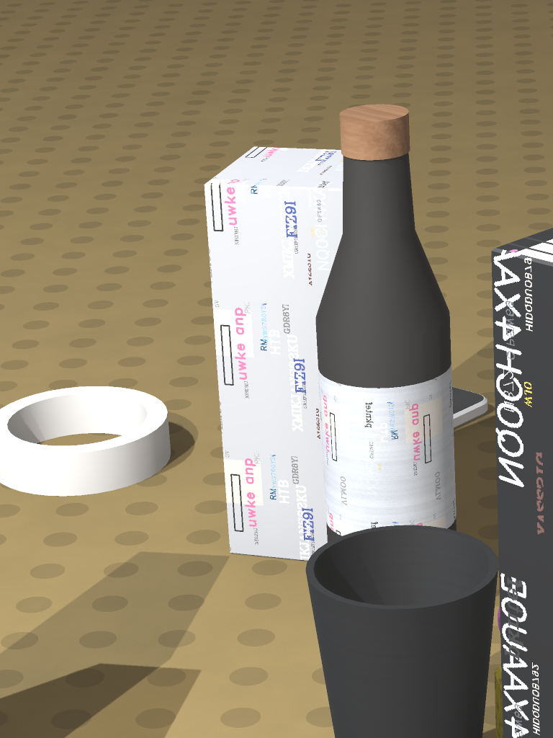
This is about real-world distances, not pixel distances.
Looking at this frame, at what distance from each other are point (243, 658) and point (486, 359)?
0.39m

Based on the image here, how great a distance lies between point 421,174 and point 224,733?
848 millimetres

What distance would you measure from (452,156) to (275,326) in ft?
2.44

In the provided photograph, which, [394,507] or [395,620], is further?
[394,507]

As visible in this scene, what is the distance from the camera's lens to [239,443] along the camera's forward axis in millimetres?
1077

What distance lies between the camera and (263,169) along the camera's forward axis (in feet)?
3.45

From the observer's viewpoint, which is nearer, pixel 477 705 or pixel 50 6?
pixel 477 705

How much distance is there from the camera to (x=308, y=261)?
1.03 metres

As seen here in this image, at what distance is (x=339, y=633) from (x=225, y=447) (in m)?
0.27

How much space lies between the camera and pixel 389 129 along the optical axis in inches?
37.70

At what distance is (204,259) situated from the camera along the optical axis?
155.1 cm

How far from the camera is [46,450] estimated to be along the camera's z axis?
1176 millimetres

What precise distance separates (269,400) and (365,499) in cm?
8.6

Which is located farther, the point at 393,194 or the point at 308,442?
the point at 308,442

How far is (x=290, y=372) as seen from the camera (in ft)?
3.46

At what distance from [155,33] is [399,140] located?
1.33 meters

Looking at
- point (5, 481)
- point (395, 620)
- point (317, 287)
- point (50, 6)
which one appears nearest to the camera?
point (395, 620)

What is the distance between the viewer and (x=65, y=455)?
1.17 metres

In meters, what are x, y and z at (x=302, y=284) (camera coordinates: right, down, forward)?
(0.012, -0.039, 1.036)

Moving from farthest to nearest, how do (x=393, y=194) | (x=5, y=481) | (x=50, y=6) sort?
1. (x=50, y=6)
2. (x=5, y=481)
3. (x=393, y=194)

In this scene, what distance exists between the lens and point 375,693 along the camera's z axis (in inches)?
32.64

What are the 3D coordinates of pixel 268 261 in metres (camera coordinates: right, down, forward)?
(-0.004, -0.050, 1.038)

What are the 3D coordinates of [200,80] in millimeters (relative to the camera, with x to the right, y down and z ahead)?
(-70, -265, 2058)
